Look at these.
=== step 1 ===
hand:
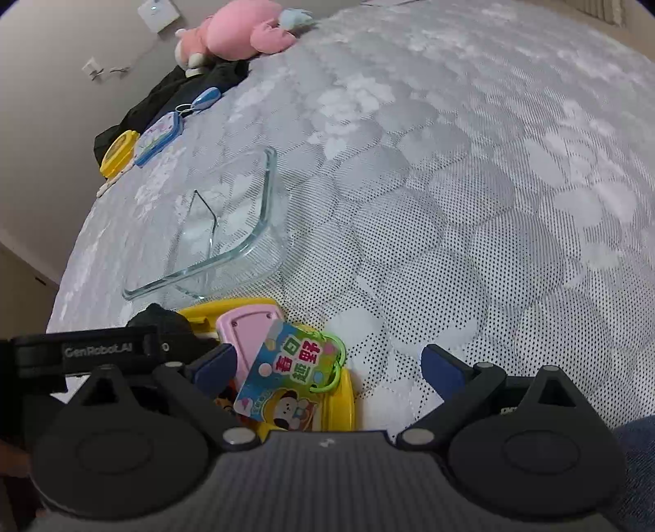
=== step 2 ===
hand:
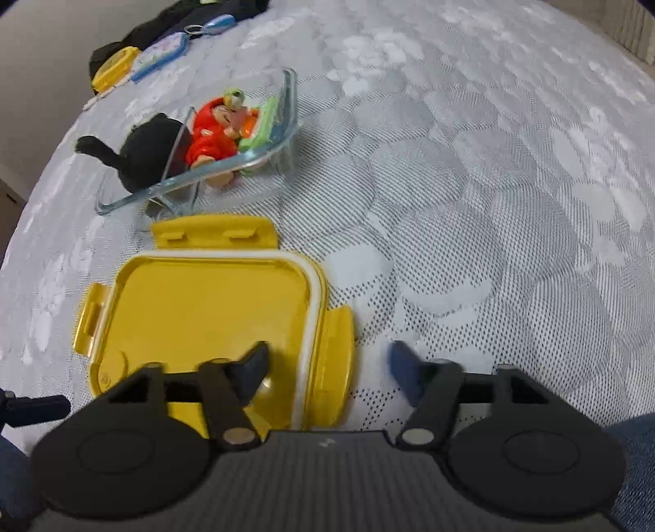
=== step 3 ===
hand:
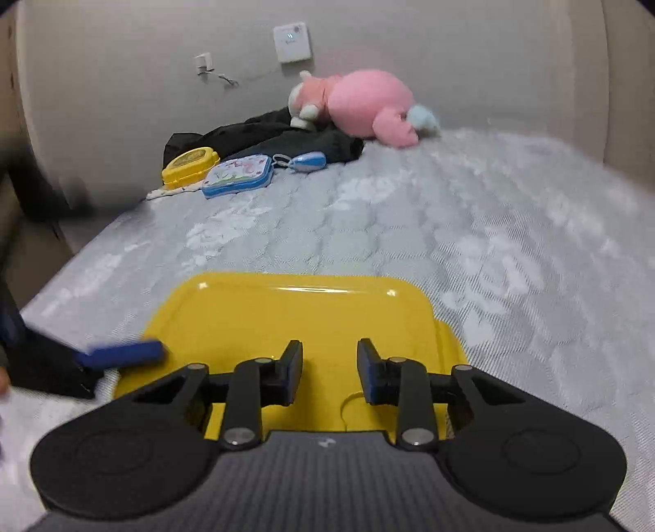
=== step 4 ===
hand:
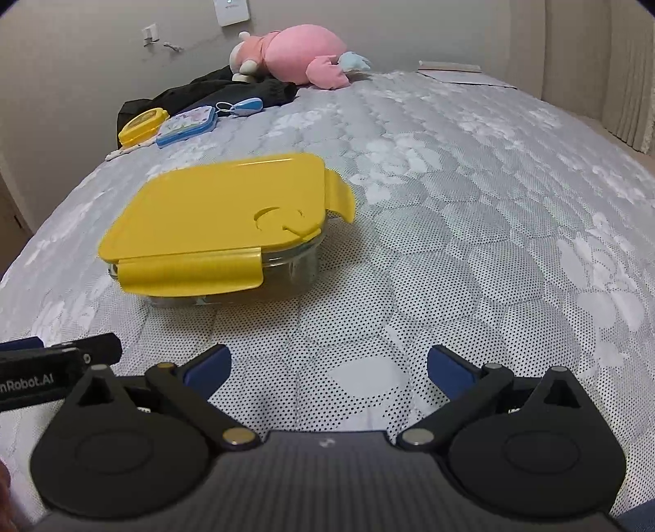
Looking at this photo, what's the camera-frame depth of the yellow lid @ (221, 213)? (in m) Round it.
around 0.22m
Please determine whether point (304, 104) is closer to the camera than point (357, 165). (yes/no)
no
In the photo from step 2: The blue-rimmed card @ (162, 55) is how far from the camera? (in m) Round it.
around 0.47m
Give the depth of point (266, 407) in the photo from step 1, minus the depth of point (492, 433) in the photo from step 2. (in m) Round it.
0.12m
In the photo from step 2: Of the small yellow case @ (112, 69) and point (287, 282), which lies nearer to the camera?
point (287, 282)
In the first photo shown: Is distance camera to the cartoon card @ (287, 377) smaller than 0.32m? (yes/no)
yes
